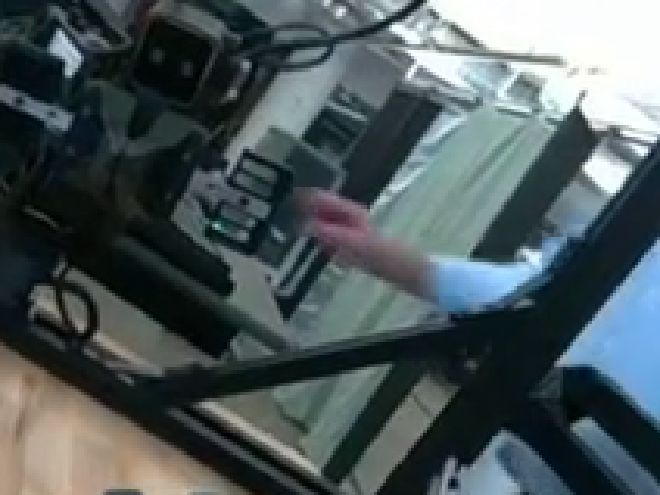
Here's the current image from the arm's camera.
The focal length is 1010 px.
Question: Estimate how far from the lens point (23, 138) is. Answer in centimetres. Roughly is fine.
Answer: ~64 cm

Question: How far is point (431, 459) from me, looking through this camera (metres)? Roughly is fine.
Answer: ~0.85 m

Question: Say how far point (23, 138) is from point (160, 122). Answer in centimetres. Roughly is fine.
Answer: ~12 cm

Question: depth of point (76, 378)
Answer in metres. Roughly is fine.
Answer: ~0.68 m

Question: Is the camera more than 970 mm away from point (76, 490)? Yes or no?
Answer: no

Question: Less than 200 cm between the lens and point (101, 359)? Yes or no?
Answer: yes

